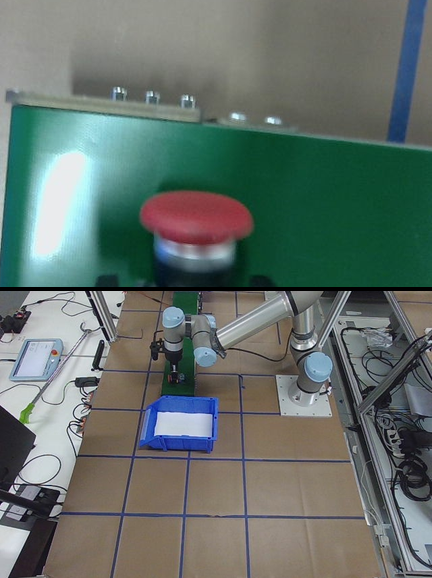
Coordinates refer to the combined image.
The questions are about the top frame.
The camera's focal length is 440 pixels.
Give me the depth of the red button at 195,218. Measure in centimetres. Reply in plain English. The camera sees the red button at 195,218 at a depth of 16.0 cm.
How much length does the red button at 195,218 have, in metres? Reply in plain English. The estimated length of the red button at 195,218 is 0.043 m.
